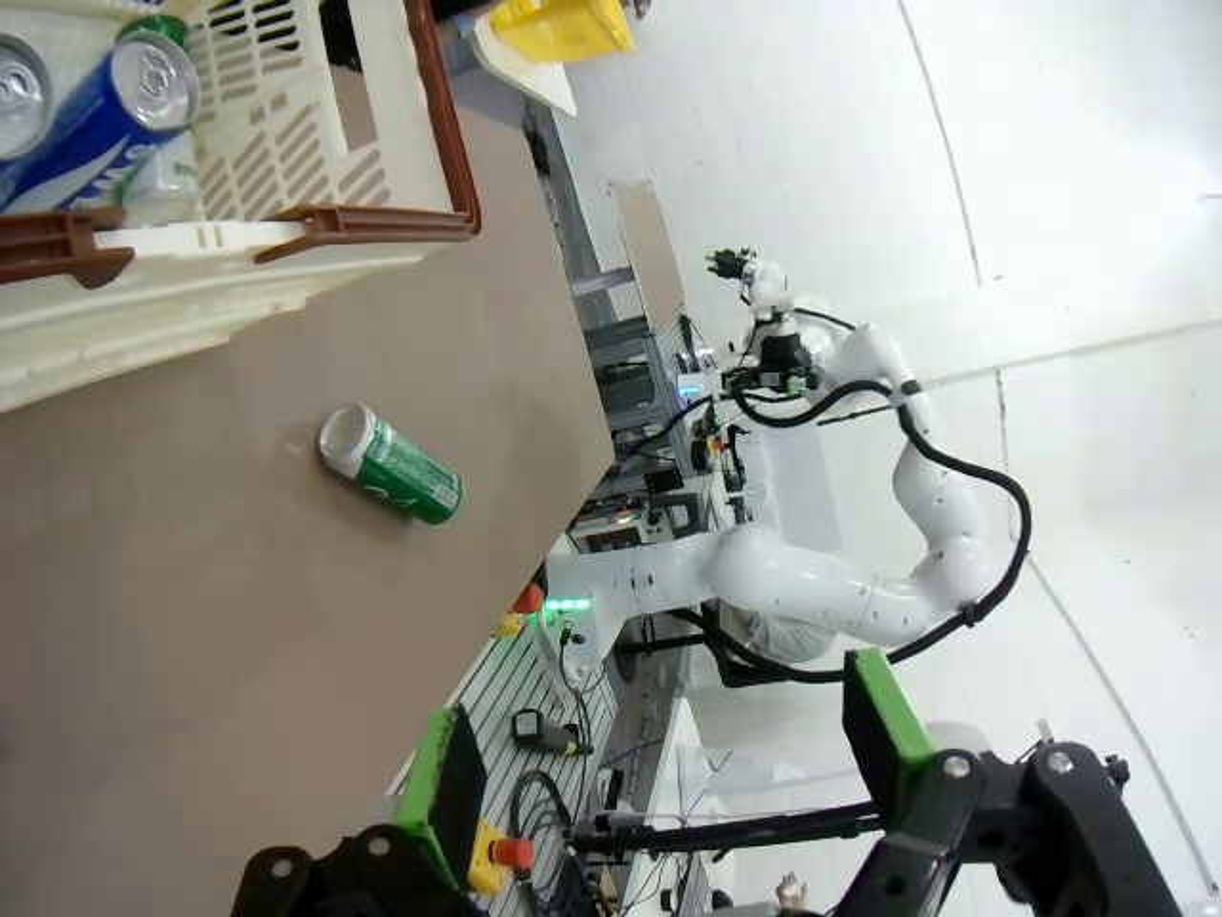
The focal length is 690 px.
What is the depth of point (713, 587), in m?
1.027
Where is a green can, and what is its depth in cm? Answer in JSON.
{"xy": [363, 447], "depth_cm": 47.8}
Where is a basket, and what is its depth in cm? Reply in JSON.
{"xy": [401, 180], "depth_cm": 33.0}
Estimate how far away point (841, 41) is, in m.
3.659
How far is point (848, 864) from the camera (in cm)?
225.6
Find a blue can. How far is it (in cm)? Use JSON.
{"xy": [138, 100], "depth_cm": 19.8}
